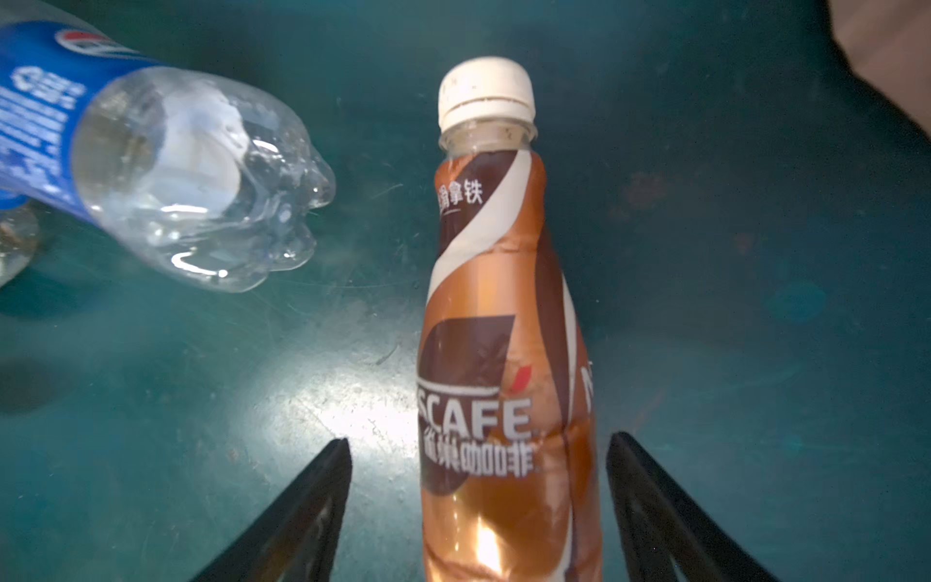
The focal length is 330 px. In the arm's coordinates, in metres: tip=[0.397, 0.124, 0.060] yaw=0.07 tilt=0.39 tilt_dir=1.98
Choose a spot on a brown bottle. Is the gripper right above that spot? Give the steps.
Brown bottle: pixel (509, 463)
Spot straight below the gripper: (463, 454)
Error right in the image ~ 0.013 m
Error up in the image ~ 0.005 m (measured in the arm's xy plane; from this camera angle, the point appears below the landing spot)
Image right, in the arm's axes = (cos(yaw), sin(yaw)) = (cos(0.07), sin(0.07)) = (0.998, 0.070)
Image up, in the arm's axes = (-sin(yaw), cos(yaw)) = (-0.070, 0.998)
Move = error right * image right + error up * image up = 0.013 * (0.998, 0.070) + 0.005 * (-0.070, 0.998) = (0.013, 0.006) m
Target = tip + move = (0.397, 0.124) + (0.013, 0.006) = (0.410, 0.130) m
Length of the move = sqrt(0.013**2 + 0.006**2) = 0.014 m
Lined up (within 0.02 m)? 0.014 < 0.02, so yes
